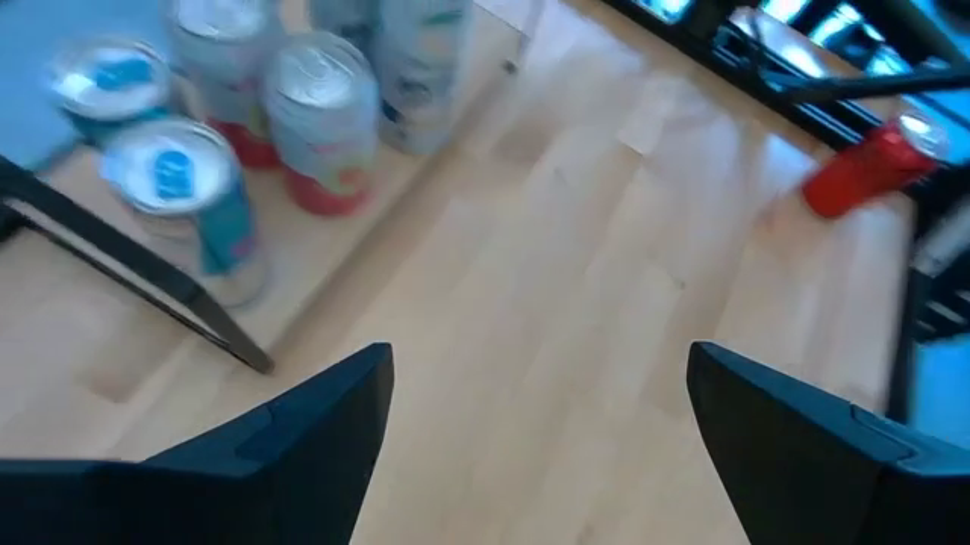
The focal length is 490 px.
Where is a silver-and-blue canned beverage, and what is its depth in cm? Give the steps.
Position in the image: (112, 80)
Edges: (60, 106), (164, 62)
Size in pixels = √((164 − 60)² + (106 − 62)²) = 113 px
Actual size ≈ 4.9 cm
Distance from the camera = focal length × actual size ÷ size in pixels = 490 × 4.9 ÷ 113 = 21.2 cm
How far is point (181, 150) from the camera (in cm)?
22.4
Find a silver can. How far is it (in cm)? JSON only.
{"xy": [228, 31], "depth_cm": 27.0}
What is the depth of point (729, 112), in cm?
59.6
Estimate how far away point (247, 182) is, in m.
0.368
